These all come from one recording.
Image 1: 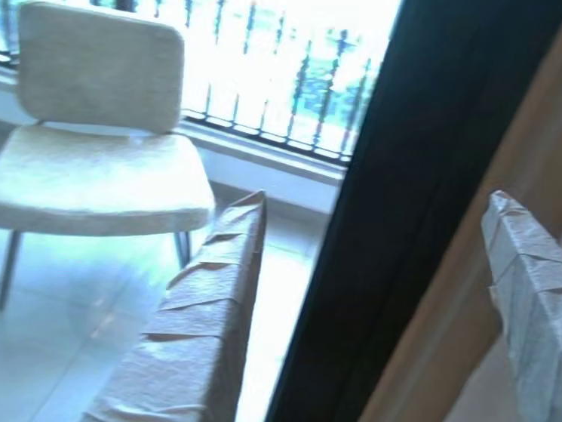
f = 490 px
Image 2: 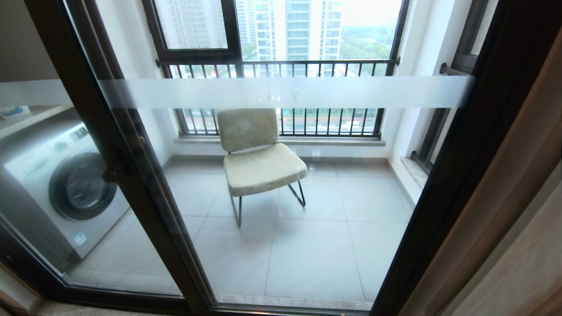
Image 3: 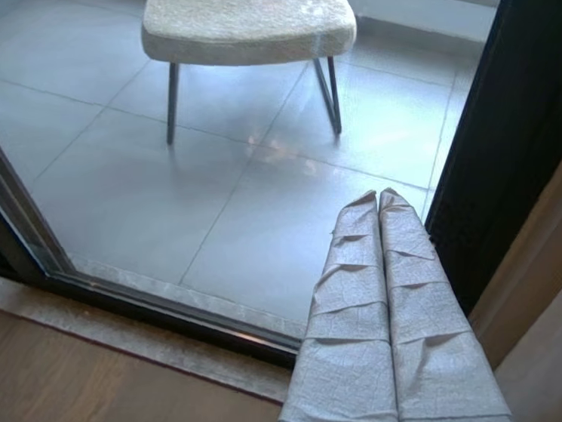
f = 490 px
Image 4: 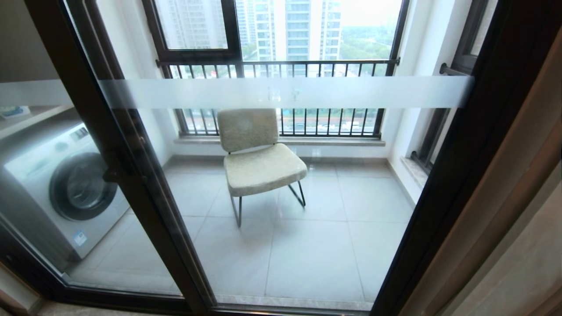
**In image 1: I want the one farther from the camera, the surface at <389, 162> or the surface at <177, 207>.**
surface at <177, 207>

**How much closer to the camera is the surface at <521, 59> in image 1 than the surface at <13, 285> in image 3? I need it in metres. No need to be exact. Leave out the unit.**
0.9

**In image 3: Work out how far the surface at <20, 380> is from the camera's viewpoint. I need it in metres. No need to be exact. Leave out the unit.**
1.2

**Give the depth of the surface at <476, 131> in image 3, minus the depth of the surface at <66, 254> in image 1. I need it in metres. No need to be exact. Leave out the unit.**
-1.3

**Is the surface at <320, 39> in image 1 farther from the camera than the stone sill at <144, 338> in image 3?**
Yes.

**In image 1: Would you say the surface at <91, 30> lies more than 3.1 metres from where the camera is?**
No.

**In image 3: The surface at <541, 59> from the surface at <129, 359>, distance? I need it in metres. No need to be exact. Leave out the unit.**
1.1

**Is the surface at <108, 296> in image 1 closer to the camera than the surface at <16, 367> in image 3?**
No.

